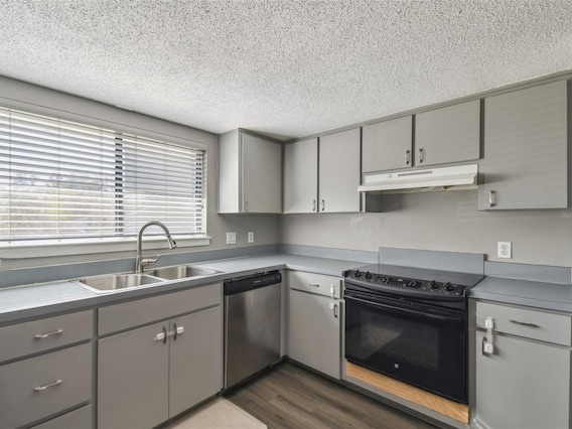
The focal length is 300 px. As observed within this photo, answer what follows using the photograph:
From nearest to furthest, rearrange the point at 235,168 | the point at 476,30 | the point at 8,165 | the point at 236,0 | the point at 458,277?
the point at 236,0 < the point at 476,30 < the point at 8,165 < the point at 458,277 < the point at 235,168

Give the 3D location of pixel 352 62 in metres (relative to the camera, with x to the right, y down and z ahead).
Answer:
(0.37, -0.83, 1.69)

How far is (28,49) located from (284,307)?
245 cm

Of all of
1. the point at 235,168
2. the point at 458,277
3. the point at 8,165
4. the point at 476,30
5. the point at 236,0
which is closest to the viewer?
the point at 236,0

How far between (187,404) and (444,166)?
2.44 meters

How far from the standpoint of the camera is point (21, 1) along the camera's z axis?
1.16m

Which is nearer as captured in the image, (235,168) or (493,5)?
(493,5)

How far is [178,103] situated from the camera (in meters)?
2.22

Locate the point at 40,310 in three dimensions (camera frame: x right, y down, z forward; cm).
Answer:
(-117, 46, 141)

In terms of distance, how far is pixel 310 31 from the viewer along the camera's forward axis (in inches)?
55.1

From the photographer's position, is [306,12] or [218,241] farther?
[218,241]

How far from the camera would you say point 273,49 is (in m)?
1.54

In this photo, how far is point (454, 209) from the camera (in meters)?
2.46

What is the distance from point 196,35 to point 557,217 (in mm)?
2445

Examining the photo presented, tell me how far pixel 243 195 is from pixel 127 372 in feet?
5.49

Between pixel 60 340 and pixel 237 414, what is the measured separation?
4.06 ft

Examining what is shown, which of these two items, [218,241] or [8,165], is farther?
[218,241]

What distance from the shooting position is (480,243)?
7.68ft

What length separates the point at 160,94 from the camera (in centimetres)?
206

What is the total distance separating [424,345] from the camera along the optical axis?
6.56 feet

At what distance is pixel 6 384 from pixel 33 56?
162 centimetres

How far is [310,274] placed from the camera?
8.48 ft

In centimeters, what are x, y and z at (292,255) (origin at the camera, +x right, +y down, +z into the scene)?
(7, 46, 344)
